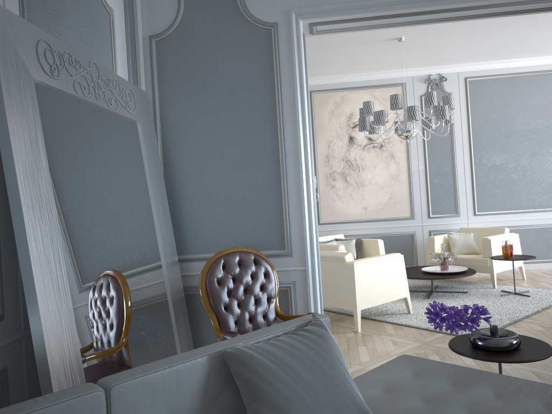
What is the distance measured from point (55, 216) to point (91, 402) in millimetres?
840

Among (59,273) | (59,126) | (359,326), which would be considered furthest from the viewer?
(359,326)

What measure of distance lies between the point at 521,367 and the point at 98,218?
2.54 metres

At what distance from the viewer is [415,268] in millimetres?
5385

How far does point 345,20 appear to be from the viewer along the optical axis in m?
2.98

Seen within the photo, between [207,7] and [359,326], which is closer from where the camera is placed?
[207,7]

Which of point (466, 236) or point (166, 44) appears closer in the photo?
point (166, 44)

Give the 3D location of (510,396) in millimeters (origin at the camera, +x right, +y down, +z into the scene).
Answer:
(796, 672, 1624)

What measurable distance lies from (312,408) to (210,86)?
7.17 ft

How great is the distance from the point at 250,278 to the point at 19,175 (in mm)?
1457

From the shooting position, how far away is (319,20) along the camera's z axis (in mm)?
2959

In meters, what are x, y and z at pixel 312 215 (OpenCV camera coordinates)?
(0.22, 0.10, 2.93)

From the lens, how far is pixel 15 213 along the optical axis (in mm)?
1517

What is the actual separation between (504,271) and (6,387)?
6.03 meters

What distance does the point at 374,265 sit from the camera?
159 inches

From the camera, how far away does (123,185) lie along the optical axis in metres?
2.36

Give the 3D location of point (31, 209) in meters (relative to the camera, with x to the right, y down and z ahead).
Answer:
(-0.80, 0.04, 1.56)

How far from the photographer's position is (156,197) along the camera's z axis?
8.99 feet

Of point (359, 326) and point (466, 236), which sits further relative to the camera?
point (466, 236)

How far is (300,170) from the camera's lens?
9.57 feet

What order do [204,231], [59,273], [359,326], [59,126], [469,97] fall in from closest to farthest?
1. [59,273]
2. [59,126]
3. [204,231]
4. [359,326]
5. [469,97]

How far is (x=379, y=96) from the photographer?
646cm

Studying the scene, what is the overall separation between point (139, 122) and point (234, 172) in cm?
64
